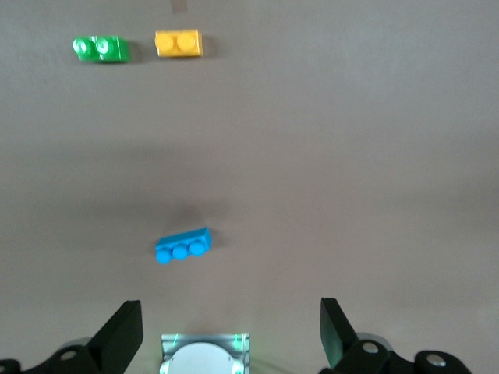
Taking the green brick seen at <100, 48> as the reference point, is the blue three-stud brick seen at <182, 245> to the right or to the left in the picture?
right

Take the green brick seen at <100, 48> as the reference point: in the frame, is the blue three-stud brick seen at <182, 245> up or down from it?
down

